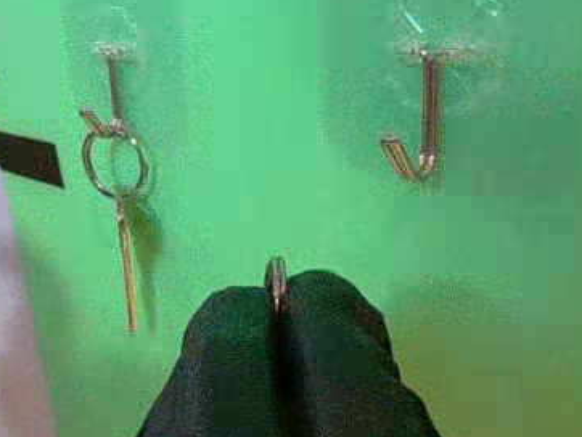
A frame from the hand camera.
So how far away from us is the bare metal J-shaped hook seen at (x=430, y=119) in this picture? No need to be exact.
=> 126 mm.
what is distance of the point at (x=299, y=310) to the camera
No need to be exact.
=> 87 mm.
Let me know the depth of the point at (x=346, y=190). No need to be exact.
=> 142 mm.
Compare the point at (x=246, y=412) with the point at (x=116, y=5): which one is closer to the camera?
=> The point at (x=246, y=412).
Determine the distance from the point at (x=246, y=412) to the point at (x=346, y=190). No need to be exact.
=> 82 mm.
